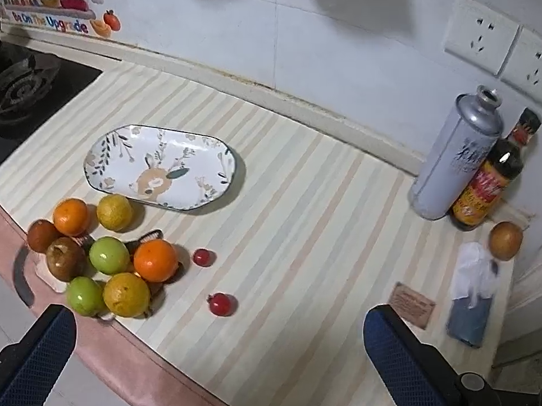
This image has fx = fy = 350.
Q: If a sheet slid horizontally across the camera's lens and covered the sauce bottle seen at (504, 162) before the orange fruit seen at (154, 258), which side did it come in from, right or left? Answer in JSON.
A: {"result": "right"}
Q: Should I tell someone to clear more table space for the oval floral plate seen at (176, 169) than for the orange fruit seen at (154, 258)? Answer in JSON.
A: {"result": "yes"}
